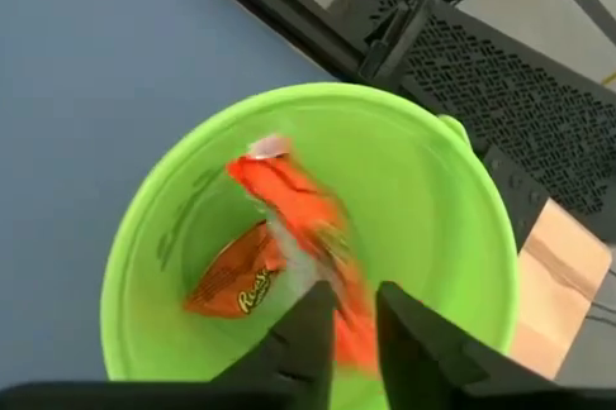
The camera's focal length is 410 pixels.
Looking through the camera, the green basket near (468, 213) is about 16.1 cm away.
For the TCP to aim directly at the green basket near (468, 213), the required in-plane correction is 4.8 cm to the right and 0.4 cm up.
